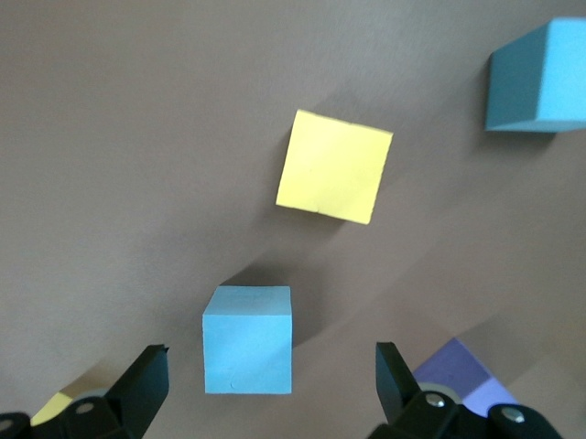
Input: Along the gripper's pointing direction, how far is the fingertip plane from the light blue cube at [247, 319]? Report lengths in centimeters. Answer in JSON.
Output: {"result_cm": 7.3}
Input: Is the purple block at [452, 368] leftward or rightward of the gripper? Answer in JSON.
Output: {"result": "right"}
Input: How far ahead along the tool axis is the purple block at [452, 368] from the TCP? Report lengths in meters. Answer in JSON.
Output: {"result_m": 0.113}
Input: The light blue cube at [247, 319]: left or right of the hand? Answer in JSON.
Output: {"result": "left"}
